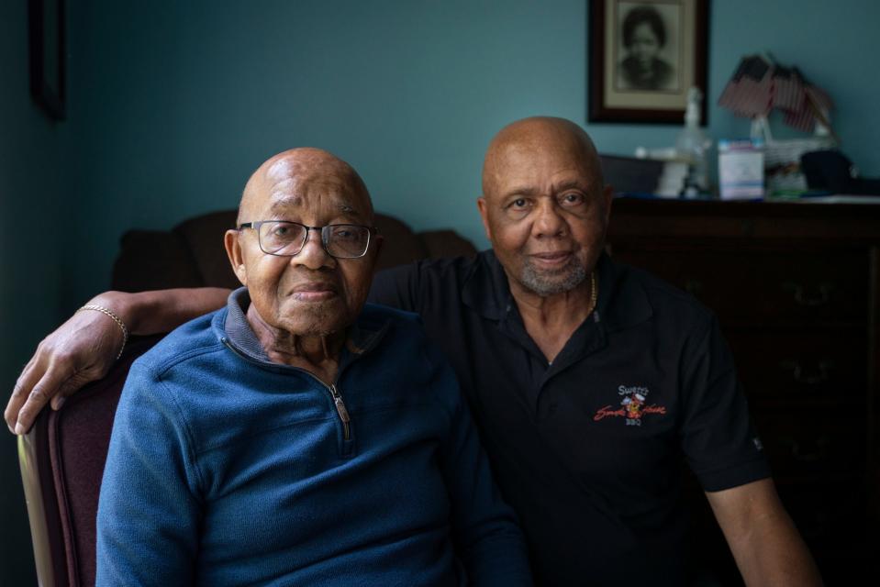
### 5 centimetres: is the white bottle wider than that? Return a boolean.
True

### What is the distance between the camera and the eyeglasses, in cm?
The depth is 123 centimetres.

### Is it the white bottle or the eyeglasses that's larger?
the white bottle

